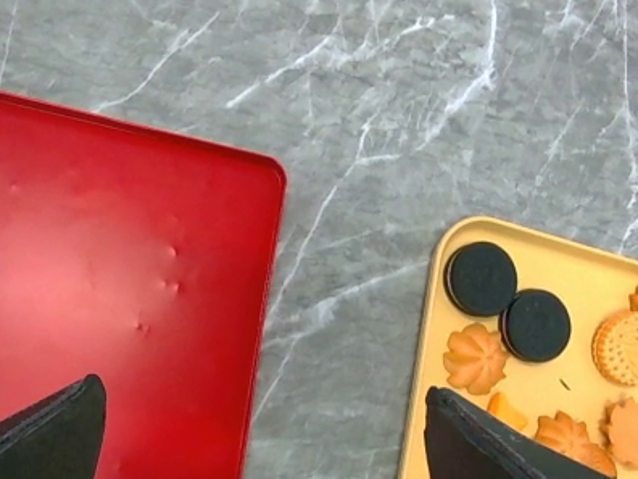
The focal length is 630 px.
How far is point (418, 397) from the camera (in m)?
0.373
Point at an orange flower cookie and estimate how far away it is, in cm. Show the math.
Position in the image: (474, 358)
Endpoints: (443, 358), (506, 358)
Size in pixels = 506 - 443 = 63 px
Real size ≈ 3.9 cm
Distance = focal length * real size / size in pixels = 630 * 3.9 / 63 = 39.0 cm
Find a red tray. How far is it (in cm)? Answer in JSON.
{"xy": [55, 245], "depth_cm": 33.2}
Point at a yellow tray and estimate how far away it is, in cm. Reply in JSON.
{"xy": [592, 279], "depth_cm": 41.4}
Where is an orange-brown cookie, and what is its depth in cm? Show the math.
Position in the image: (632, 344)
Endpoints: (631, 312), (631, 386)
Size in pixels = 386 - 312 = 74 px
Real size ≈ 4.8 cm
Distance = focal length * real size / size in pixels = 630 * 4.8 / 74 = 40.9 cm
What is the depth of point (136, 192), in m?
0.346
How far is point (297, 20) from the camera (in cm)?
38.2
